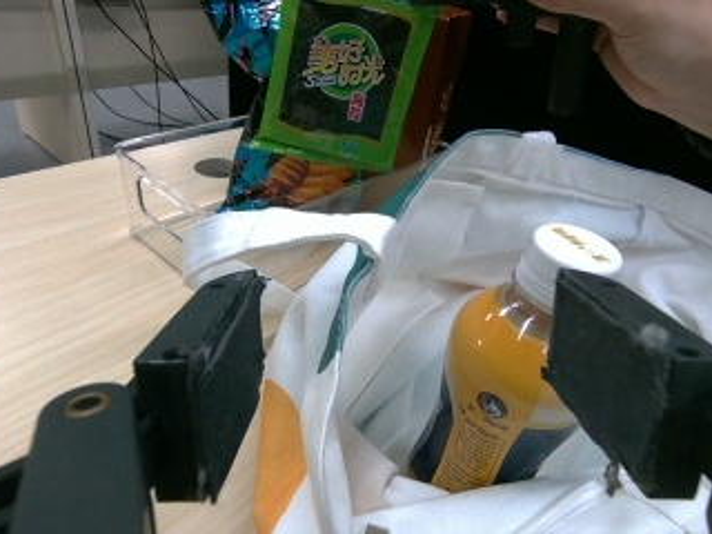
> What's the distance to the bottle near (495, 377) from the camera position? Tell me briefly.
The distance from the camera to the bottle near (495, 377) is 167 mm.
> Please report the distance between the lens and point (201, 401). Tell me briefly.
From the viewpoint of this photo, point (201, 401) is 68 mm away.
> Where along the depth axis is point (130, 254), counting from the camera? Tell me briefly.
The distance between the lens and point (130, 254) is 390 mm.
> Which is nearer to us in this shot, point (526, 308) or point (314, 350)? Tell me briefly.
Between point (526, 308) and point (314, 350), the one that comes first in depth is point (526, 308).
> Give me the depth of point (575, 32). Tell me briefly.
The camera is separated from point (575, 32) by 312 mm.
> Is the separation between point (455, 272) and the camera under 500 mm?
yes
> I need the actual distance from point (314, 350) to point (526, 308), not the on-screen one. Tell me briefly.
A string stretched from point (314, 350) to point (526, 308) would measure 88 mm.
